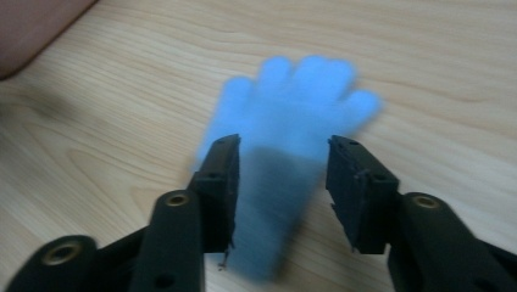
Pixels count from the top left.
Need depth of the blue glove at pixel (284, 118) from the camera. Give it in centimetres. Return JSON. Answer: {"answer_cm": 14.4}
